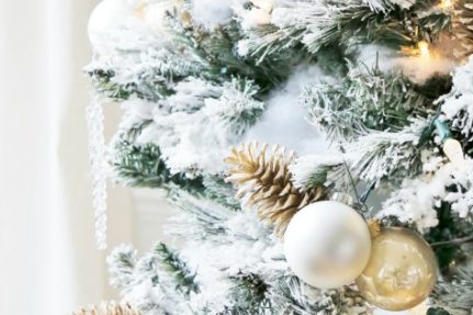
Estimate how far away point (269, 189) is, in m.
0.73
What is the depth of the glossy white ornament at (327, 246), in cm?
66.1
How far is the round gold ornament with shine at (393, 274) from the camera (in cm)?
68.8
